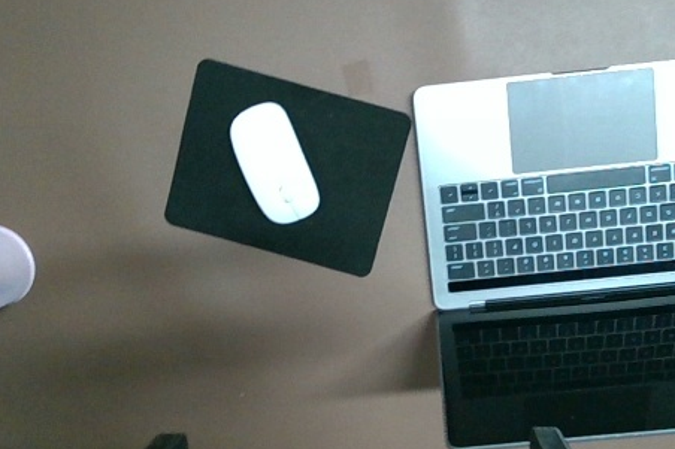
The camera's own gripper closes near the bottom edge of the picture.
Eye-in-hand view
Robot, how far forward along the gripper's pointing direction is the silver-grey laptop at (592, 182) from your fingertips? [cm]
around 37.5 centimetres
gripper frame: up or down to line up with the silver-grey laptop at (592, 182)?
up
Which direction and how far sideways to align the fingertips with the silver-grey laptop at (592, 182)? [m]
right by 0.187 metres
